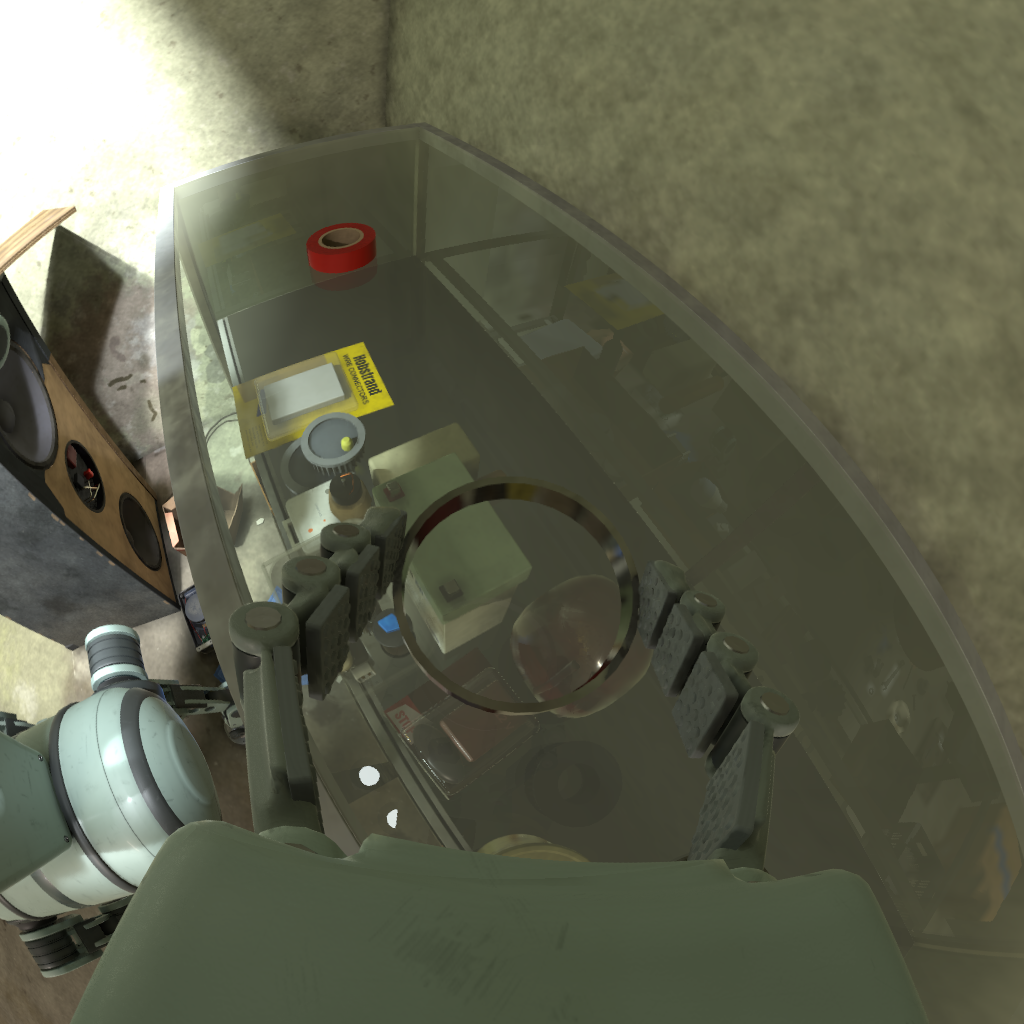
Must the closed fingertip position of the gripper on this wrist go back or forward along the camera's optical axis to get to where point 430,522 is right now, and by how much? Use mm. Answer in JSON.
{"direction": "forward", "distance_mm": 19}

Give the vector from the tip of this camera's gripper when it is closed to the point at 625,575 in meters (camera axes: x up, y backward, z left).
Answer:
(-0.001, -0.019, -0.038)

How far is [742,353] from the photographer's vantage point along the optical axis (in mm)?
363

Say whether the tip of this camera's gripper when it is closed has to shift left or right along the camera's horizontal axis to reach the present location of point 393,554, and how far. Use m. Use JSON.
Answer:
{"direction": "left", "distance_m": 0.041}

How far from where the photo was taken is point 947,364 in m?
0.250

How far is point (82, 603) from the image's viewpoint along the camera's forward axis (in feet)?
2.448

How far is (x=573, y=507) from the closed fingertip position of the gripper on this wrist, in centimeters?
4.4

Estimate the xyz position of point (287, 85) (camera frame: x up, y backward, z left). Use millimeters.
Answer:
(923, -624, 486)

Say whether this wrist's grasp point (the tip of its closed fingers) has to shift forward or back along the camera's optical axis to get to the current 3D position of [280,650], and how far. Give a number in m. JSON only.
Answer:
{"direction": "back", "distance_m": 0.071}

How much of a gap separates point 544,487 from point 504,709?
8.2cm

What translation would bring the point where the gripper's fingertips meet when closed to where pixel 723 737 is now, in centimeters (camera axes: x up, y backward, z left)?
(-3.1, 5.4, -4.6)

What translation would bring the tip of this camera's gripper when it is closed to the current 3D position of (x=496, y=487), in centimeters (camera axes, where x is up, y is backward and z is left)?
(3.2, -2.8, 1.0)

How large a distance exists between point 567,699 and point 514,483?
8.0 cm

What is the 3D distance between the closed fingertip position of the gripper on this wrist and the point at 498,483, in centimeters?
4.3

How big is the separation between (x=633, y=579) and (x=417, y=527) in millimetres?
79

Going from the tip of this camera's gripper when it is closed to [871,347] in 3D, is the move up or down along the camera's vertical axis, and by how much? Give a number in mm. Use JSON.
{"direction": "up", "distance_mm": 168}

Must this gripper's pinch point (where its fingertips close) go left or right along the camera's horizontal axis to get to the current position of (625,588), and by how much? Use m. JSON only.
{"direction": "right", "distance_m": 0.038}

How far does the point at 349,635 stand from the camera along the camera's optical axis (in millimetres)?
107

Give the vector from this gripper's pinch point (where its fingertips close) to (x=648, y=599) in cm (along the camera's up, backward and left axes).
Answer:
(-0.7, -0.2, -4.2)

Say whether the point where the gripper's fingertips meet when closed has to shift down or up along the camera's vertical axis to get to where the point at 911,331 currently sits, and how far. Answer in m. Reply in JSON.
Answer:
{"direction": "up", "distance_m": 0.173}
